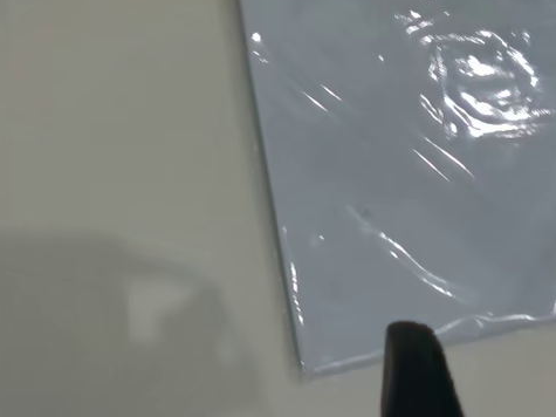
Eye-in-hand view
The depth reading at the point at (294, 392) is 39.2 centimetres.
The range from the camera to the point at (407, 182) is 42.2 centimetres.
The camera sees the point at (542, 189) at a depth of 44.4 centimetres.
